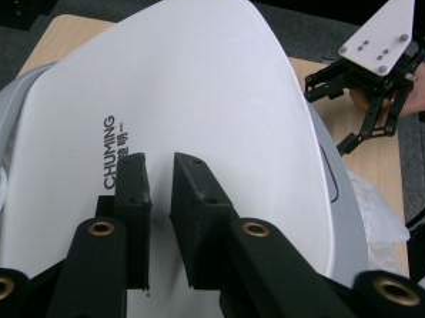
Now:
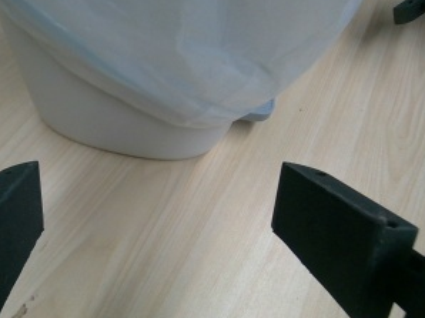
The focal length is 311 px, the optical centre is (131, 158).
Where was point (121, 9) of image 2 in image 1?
out of view
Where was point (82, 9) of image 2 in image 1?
out of view
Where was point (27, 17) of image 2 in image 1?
out of view
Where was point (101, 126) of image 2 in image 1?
out of view
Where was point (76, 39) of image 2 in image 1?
out of view
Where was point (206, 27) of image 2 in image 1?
out of view
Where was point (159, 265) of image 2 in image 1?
out of view
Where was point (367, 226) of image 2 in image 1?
on the gripper
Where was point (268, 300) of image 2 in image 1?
out of view
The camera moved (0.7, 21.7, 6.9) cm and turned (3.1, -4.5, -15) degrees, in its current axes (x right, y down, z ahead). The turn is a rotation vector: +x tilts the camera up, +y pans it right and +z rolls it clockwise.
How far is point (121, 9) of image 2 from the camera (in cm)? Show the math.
Same point in image 1: out of view, so can't triangulate
Estimated depth ~ 12.5 cm
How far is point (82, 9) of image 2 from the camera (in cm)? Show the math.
Same point in image 1: out of view, so can't triangulate
Estimated depth ~ 12.8 cm
